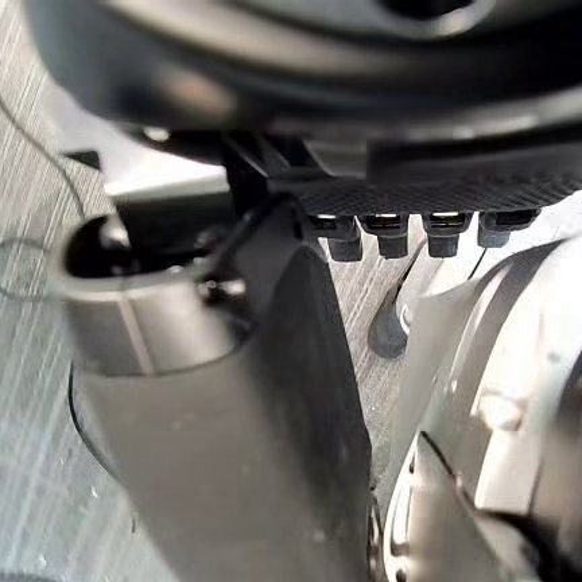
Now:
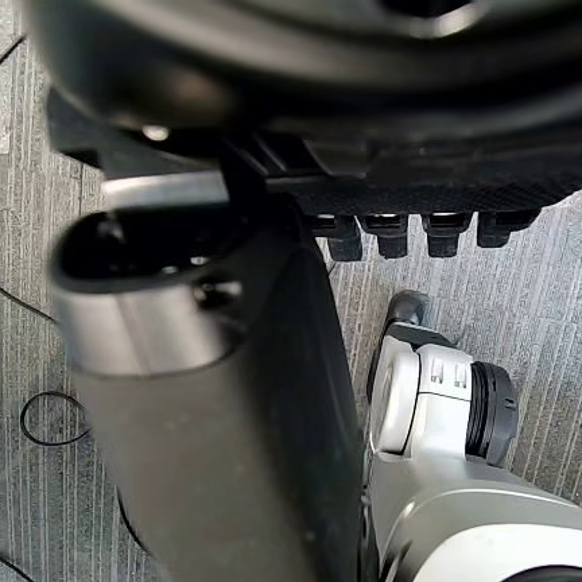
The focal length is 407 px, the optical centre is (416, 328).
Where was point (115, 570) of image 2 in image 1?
[42, 453]
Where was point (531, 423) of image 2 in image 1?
hidden
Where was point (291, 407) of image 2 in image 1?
on the gripper
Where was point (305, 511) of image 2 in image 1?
on the gripper
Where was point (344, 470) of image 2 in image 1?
on the gripper
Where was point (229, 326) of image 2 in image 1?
on the gripper
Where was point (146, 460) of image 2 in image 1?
on the gripper
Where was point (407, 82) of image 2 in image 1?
on the gripper
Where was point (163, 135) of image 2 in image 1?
on the gripper
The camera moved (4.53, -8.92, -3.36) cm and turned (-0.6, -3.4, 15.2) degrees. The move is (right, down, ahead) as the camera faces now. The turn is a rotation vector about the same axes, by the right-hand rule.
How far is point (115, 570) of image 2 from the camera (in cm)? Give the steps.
In image 1: (42, 453)
Lens distortion: small
Corrected for the turn = (42, 453) rotated by (0.6, 3.4, -15.2) degrees = (127, 528)
Shift in y = 528 − 570 = -42 px
Pixels from centre = 528 − 328 = 200 px
Depth = (focal length × move down − pixels from centre × move ahead) / shift = (407 × (-8.92) − 200 × (-3.36)) / (-42) = (-3630.44 − (-672)) / (-42) = -2958.44 / (-42) = 70.4 cm
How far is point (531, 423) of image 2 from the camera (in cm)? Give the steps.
In image 1: hidden, so can't triangulate
Depth ≈ 64.4 cm
